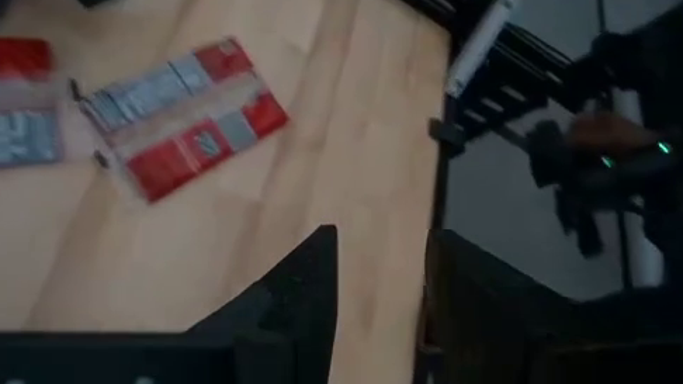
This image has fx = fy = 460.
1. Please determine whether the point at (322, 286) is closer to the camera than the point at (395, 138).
yep
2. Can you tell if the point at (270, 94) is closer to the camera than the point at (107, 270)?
nope
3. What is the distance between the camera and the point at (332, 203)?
Maybe 47 cm.
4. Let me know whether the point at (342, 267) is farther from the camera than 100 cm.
nope
